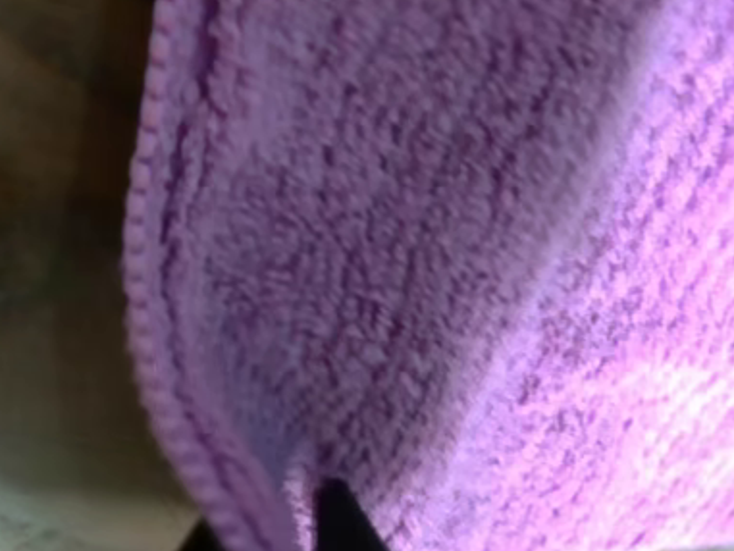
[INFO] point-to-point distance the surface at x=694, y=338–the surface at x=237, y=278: 98 millimetres
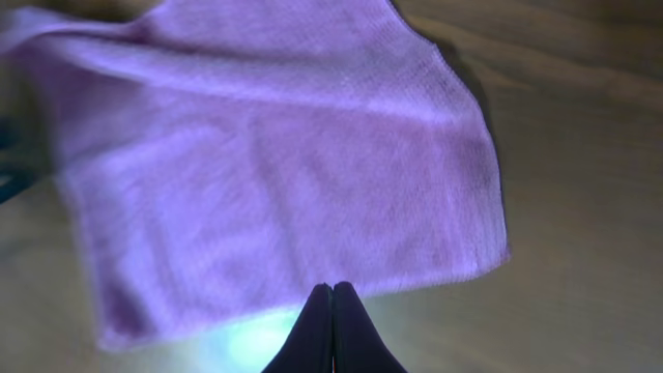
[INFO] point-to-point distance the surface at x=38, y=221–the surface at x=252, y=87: 217 millimetres
